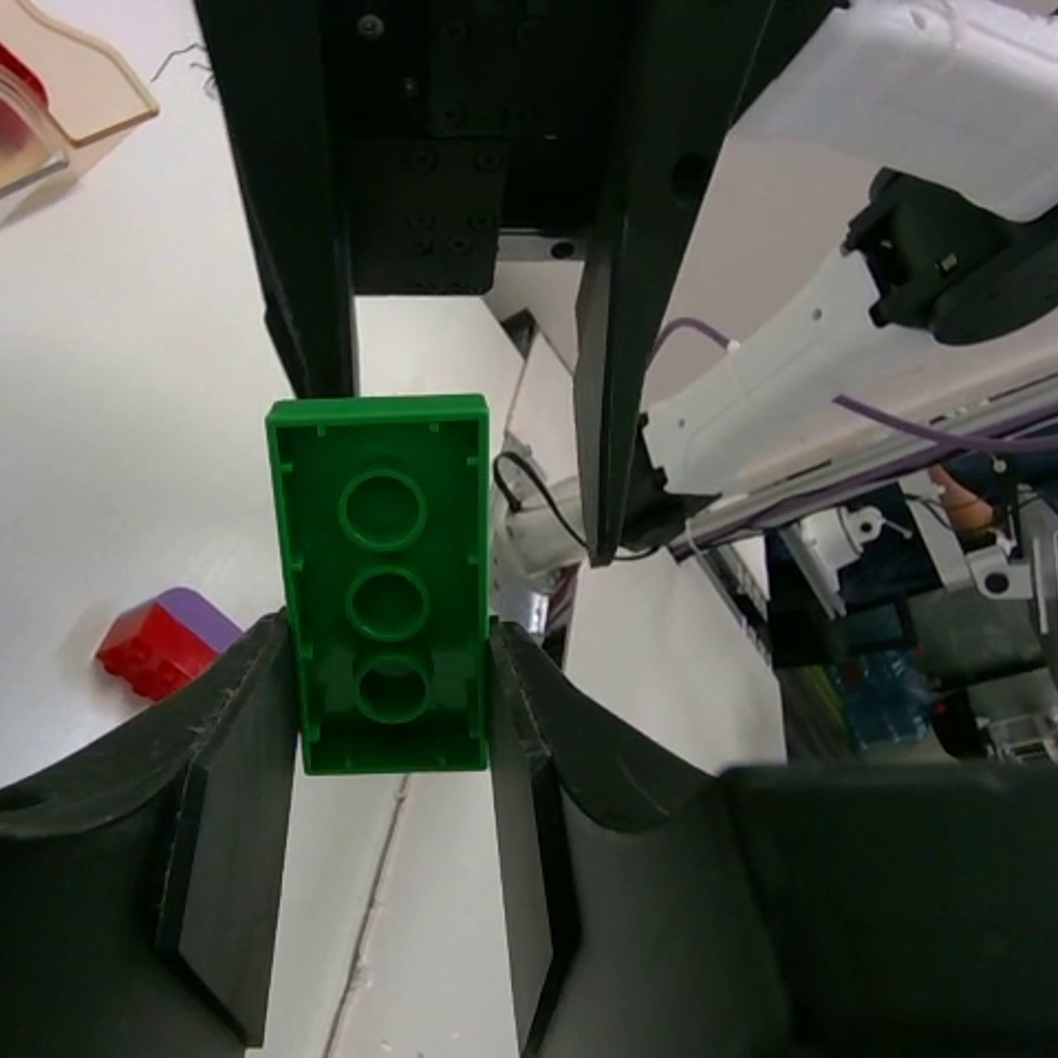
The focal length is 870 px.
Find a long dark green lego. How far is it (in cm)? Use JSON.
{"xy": [375, 474], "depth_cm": 12.8}
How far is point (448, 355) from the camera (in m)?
0.752
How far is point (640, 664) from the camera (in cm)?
82.3
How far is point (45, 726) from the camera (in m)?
0.342
